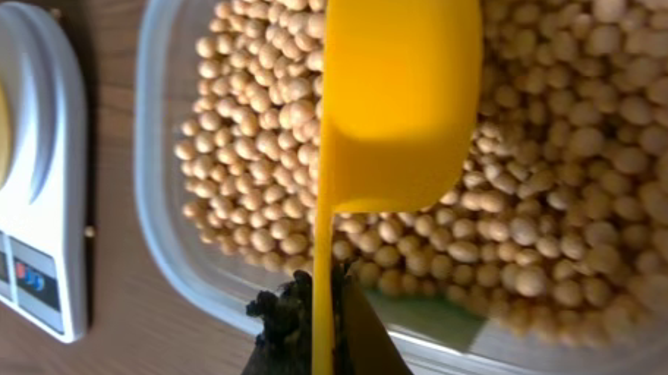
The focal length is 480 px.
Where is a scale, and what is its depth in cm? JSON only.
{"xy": [24, 226], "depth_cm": 31.7}
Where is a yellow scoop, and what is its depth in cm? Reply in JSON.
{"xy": [405, 15], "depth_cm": 9.8}
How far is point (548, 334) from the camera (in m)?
0.106
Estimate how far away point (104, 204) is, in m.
0.301
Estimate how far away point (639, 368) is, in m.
0.087
